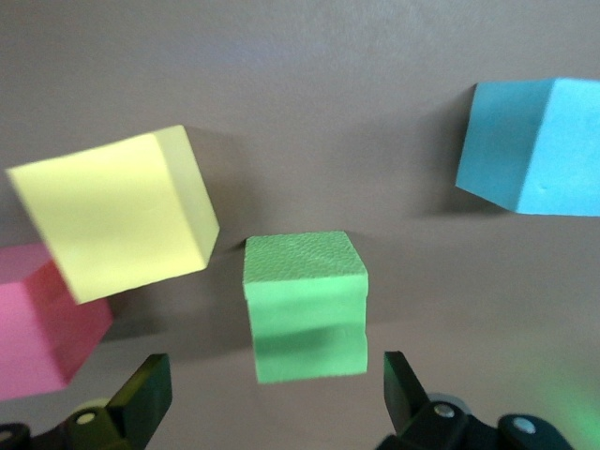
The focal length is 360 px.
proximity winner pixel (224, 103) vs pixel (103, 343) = pixel (224, 103)
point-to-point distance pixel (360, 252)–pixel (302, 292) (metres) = 0.075
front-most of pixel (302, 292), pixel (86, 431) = pixel (86, 431)
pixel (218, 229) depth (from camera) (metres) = 0.216
